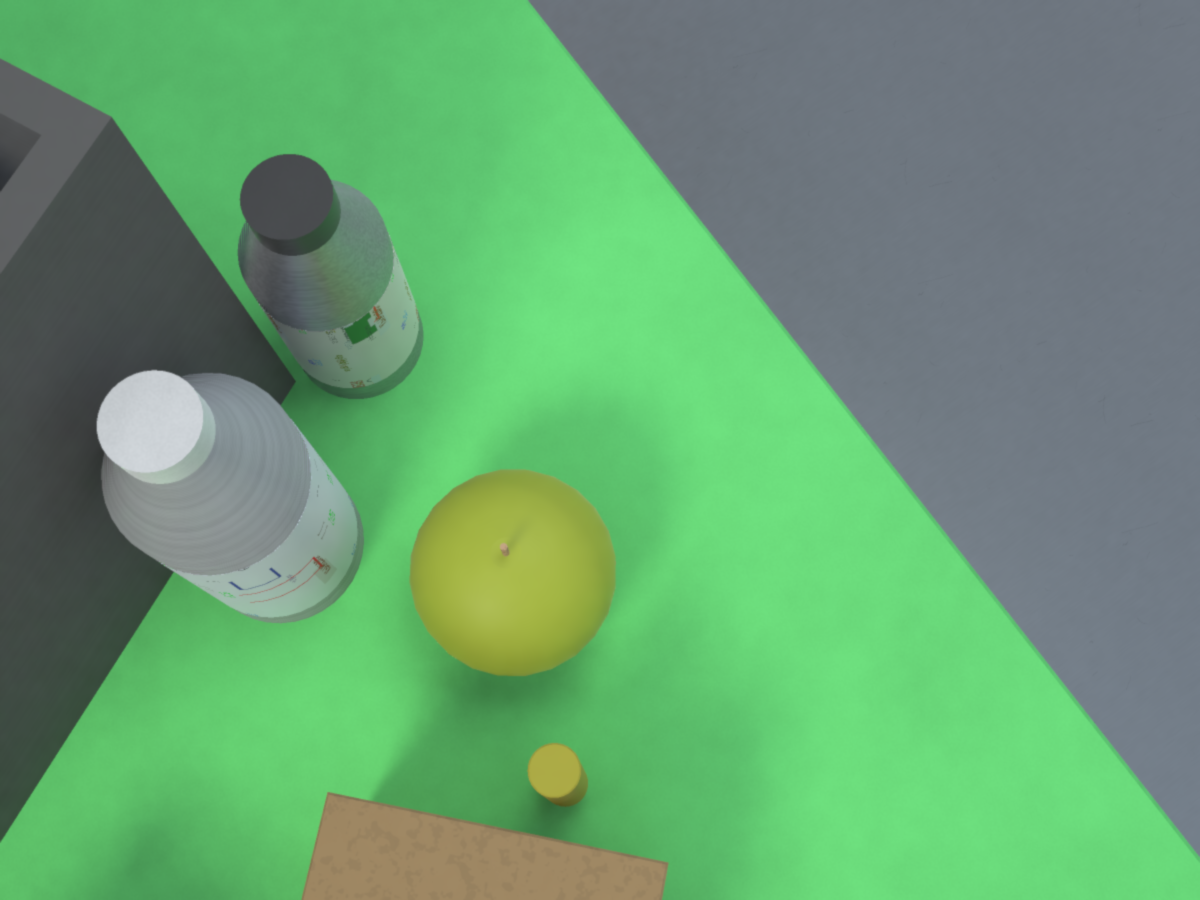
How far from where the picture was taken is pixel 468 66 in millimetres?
630

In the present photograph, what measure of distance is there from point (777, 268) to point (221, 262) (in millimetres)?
924

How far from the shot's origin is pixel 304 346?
534mm

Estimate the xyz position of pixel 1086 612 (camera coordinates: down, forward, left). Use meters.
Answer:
(0.151, 1.366, -0.452)

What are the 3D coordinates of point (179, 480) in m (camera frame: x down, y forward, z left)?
(0.009, 0.428, 0.122)

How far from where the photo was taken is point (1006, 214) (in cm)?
147.4

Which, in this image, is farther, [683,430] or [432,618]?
[683,430]

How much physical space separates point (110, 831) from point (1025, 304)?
1120 millimetres

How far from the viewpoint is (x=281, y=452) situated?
0.456 meters

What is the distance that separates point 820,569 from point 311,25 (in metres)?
0.319

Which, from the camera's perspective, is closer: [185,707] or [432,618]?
[432,618]

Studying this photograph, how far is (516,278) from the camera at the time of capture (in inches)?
23.75

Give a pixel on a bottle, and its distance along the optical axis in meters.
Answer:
(227,493), 0.439 meters

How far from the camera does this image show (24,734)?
51.9cm

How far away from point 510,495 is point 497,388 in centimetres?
8.8

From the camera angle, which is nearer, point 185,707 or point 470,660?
point 470,660

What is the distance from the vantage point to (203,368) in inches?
19.96

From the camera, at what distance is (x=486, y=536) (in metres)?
0.505
